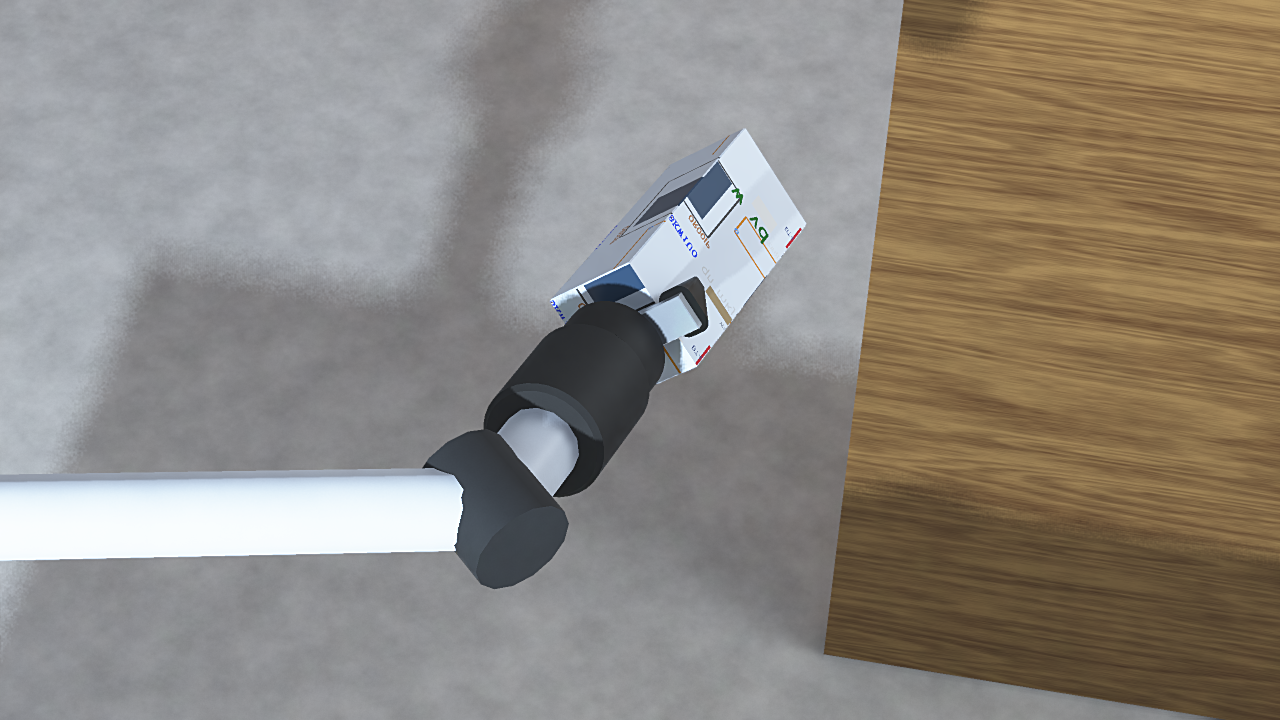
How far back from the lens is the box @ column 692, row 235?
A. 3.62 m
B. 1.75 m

B

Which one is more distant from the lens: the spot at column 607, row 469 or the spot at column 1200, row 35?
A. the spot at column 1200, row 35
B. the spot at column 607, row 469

B

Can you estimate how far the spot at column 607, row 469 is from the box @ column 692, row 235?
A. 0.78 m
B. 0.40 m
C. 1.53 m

C

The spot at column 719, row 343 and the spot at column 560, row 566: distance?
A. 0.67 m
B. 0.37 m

B

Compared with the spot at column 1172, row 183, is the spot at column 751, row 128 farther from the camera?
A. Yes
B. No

A

